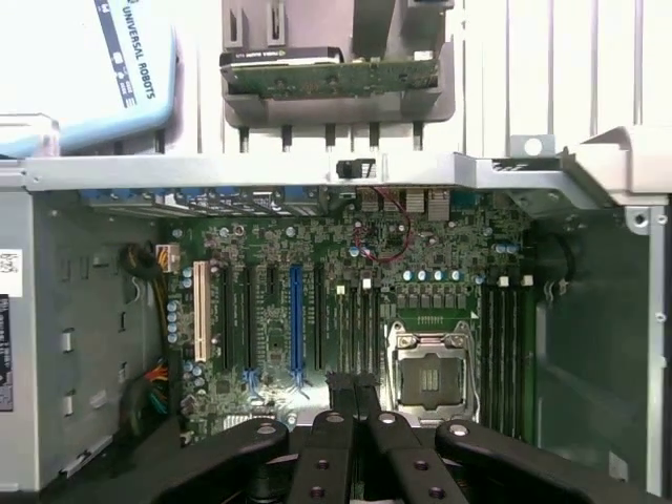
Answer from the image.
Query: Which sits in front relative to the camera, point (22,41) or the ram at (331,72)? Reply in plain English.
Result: Point (22,41) and the ram at (331,72) differ in depth, and the closer of them is the ram at (331,72).
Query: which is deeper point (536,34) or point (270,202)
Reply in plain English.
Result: Between point (536,34) and point (270,202), the object deeper in the scene is point (536,34).
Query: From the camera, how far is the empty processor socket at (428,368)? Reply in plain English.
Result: From where the picture was taken, the empty processor socket at (428,368) is about 36.1 cm away.
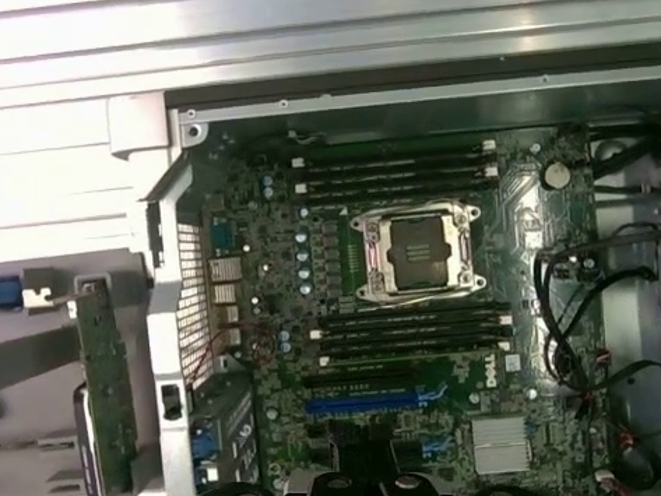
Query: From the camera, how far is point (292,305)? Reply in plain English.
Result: From where the picture was taken, point (292,305) is about 44.8 cm away.
